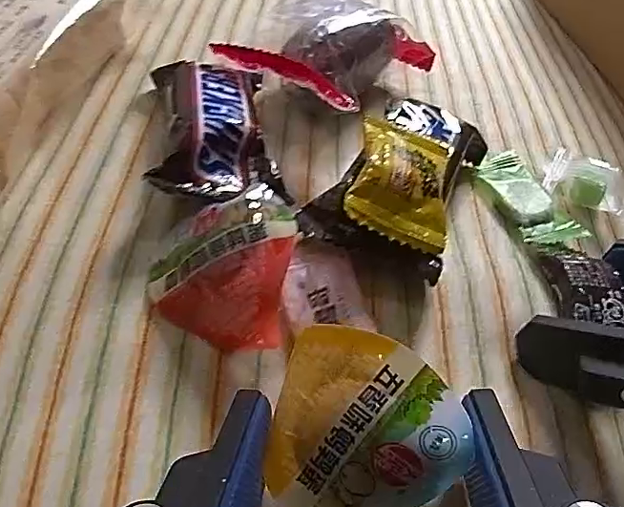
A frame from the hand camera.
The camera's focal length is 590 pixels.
In terms of distance to the camera, between the spot at (431, 484) and the spot at (234, 130) the larger belongs to the spot at (234, 130).
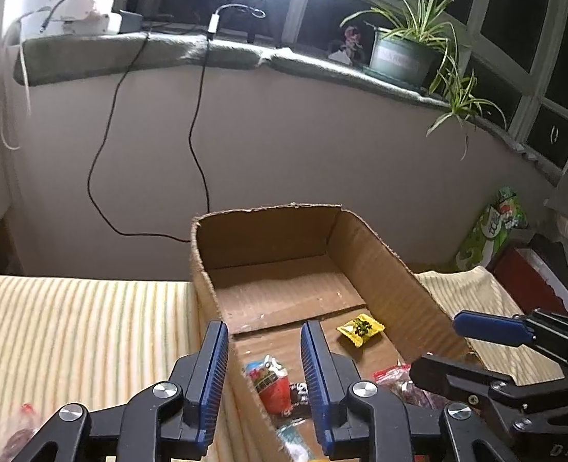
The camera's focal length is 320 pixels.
In terms of distance to the camera, between the spot at (338, 335) and the spot at (52, 335) the larger belongs to the spot at (338, 335).
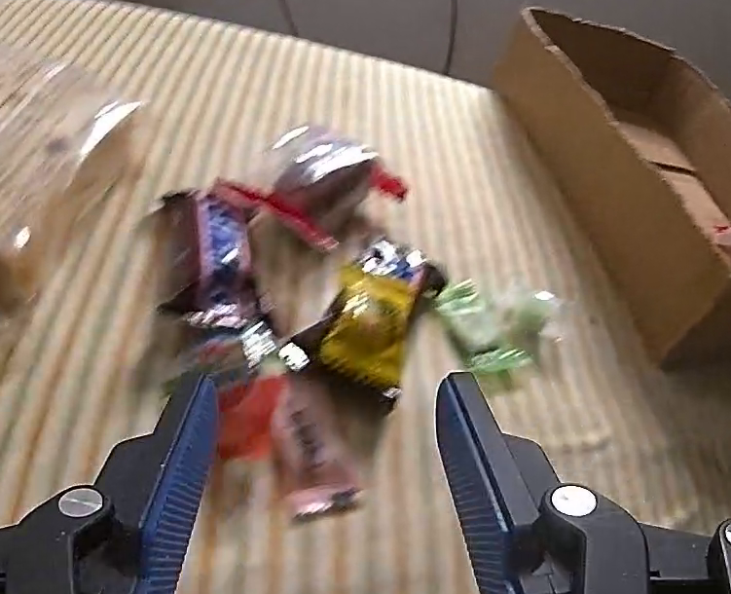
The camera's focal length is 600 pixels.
In terms of distance to the camera, between the spot at (648, 473) and the spot at (20, 1) the larger belongs to the spot at (20, 1).
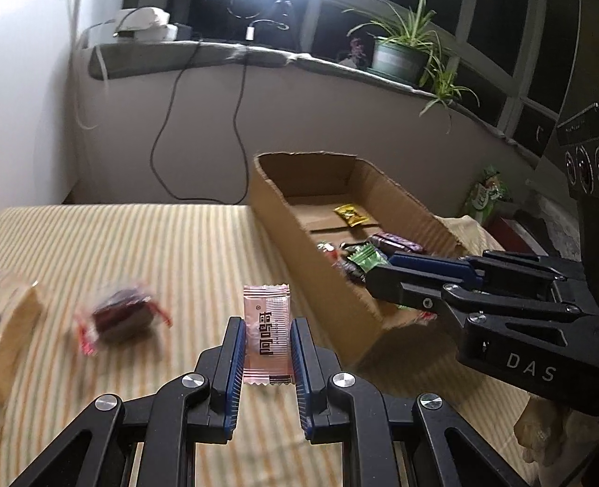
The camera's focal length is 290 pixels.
In terms of distance to the camera, between the spot at (507, 309) and the spot at (225, 51) the larger belongs to the spot at (225, 51).
